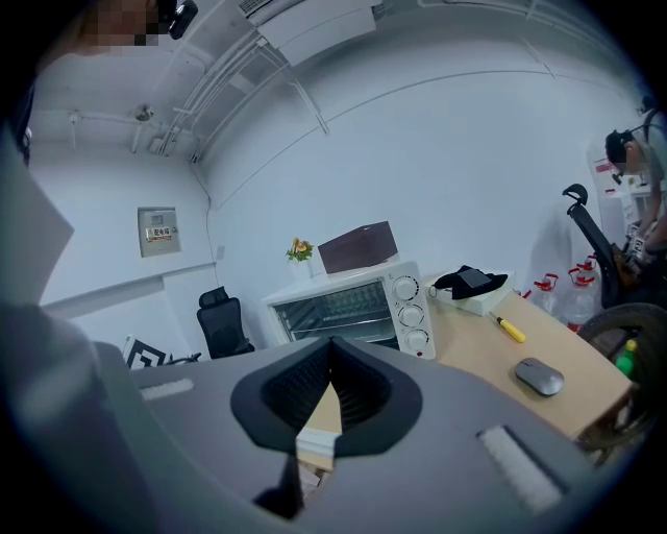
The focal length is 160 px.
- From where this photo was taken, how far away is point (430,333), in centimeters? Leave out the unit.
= 30.1
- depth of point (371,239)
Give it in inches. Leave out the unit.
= 14.6
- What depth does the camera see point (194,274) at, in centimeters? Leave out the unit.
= 141.3
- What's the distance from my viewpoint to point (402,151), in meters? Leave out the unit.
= 0.905
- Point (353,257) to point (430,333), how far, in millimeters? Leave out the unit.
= 258
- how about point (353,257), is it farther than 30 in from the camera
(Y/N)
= N.
